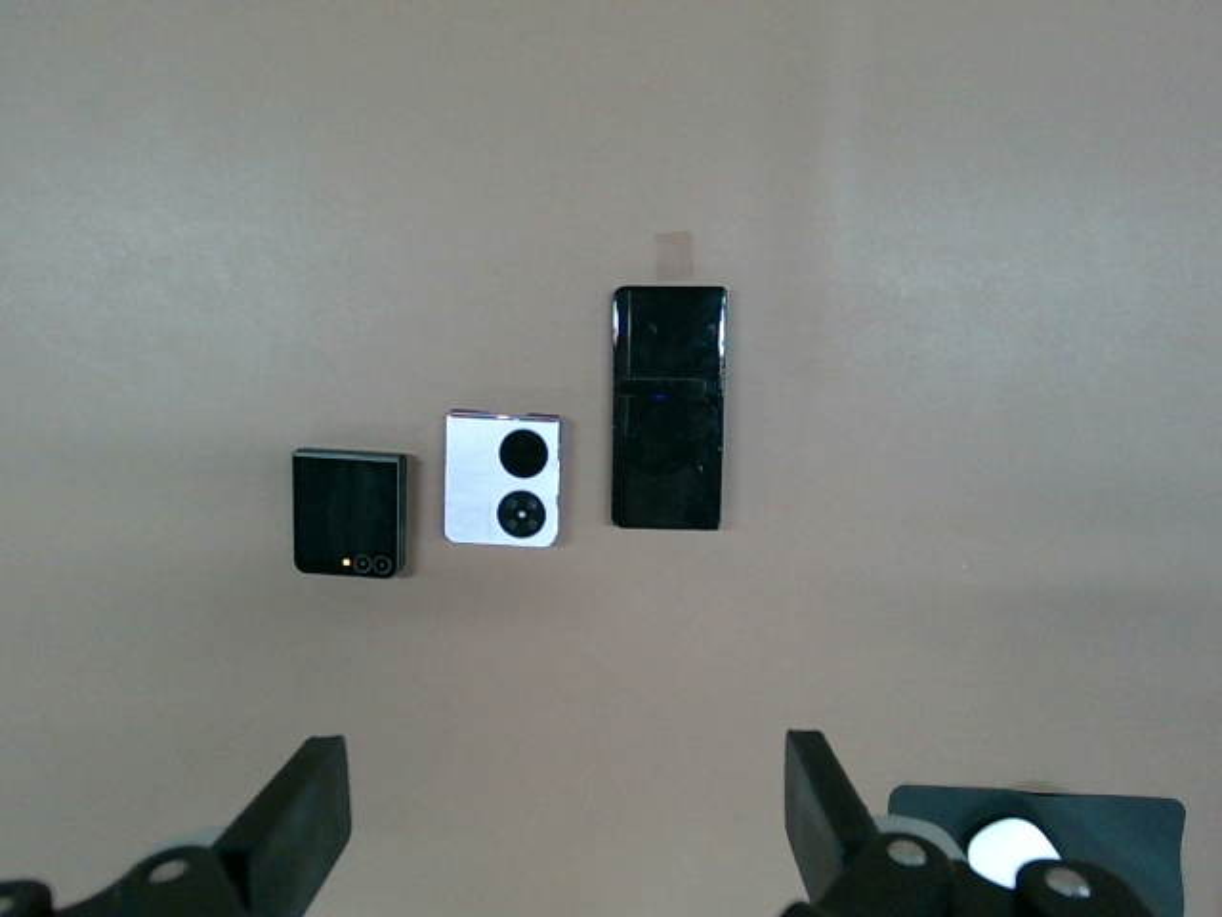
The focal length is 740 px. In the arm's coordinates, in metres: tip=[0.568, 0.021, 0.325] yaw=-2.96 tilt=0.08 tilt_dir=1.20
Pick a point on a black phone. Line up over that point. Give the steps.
Black phone: at (669, 329)
Spot straight below the gripper: (621, 485)
Gap right in the picture ≈ 0.033 m
Gap up in the picture ≈ 0.100 m
Picture right, in the arm's axes = (cos(yaw), sin(yaw)) = (cos(-2.96), sin(-2.96)) = (-0.984, -0.181)
Picture up, in the arm's axes = (-sin(yaw), cos(yaw)) = (0.181, -0.984)
Move = gap right × picture right + gap up × picture up = 0.033 × (-0.984, -0.181) + 0.100 × (0.181, -0.984) = (-0.014, -0.104) m
Goal = tip + move = (0.568, 0.021) + (-0.014, -0.104) = (0.554, -0.083) m
Distance to move = √((-0.014)² + (-0.104)²) = 0.105 m
Already lined up (within 0.02 m)? 0.105 ≥ 0.02, so no
